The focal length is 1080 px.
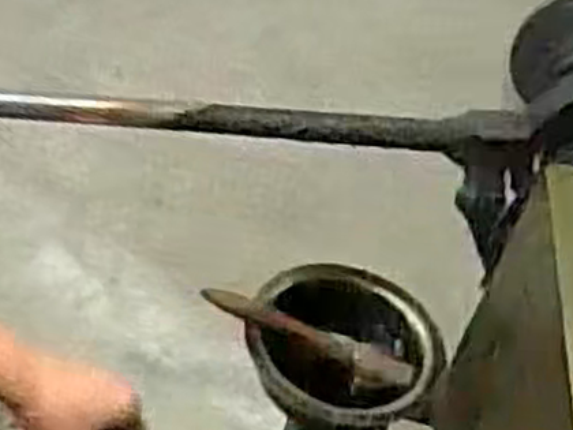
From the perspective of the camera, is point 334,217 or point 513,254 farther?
point 334,217

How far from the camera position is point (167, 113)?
2.091 ft

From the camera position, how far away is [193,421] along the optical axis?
1621mm

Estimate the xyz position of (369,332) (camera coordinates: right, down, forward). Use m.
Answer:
(0.059, 0.085, 0.790)

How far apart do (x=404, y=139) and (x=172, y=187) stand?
4.490ft

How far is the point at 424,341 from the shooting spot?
0.767 meters

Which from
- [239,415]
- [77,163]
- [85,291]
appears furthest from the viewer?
[77,163]

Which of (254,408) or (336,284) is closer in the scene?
(336,284)

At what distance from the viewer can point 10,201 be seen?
192.4 centimetres

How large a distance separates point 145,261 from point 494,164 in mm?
1254

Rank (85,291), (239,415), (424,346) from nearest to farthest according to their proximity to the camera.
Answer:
(424,346)
(239,415)
(85,291)

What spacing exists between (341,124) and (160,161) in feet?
4.536

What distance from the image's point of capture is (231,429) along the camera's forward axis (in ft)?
5.315

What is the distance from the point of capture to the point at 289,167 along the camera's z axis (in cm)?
197.1

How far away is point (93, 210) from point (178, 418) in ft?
1.585

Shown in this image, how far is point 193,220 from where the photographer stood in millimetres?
1960

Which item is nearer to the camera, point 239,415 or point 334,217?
point 239,415

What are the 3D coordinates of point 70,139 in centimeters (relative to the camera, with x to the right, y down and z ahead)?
(-40.4, -14.3, 200.1)

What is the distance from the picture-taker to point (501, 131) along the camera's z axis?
644 mm

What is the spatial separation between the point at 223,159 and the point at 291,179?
13.5 centimetres

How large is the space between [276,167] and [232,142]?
94 mm

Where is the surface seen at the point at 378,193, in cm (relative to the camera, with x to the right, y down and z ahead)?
(15.9, -3.7, 194.4)

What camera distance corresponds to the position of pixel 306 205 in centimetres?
196.6
